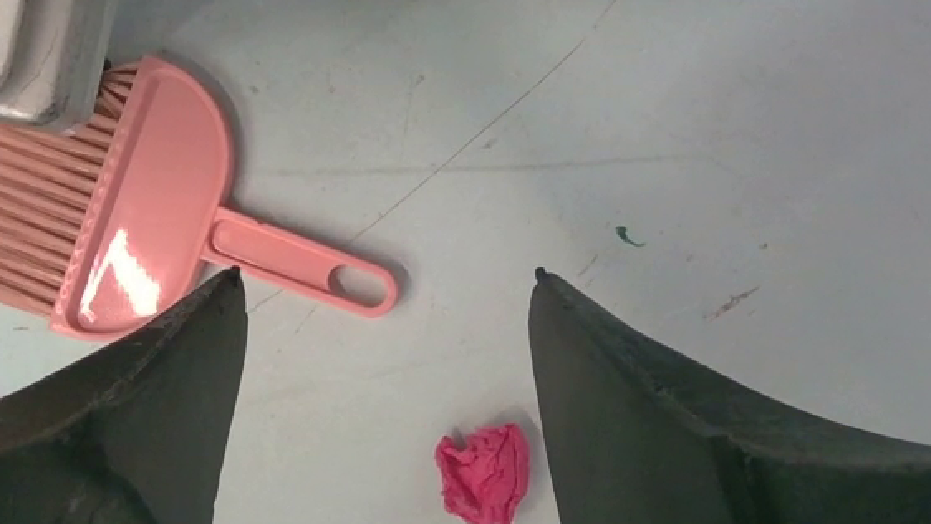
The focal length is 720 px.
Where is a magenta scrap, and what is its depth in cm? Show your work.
Position in the image: (486, 475)
Opposite edges: (441, 488), (531, 473)
Span in the image = sqrt((531 - 441)^2 + (488 - 473)^2) = 91 px
Physical span ≈ 3.4 cm
Depth = focal length * physical span / span in the image = 720 * 3.4 / 91 = 26.9 cm
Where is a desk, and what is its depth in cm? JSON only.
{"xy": [845, 138], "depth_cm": 27.2}
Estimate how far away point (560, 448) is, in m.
0.118
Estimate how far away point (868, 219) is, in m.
0.269
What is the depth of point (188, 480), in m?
0.106
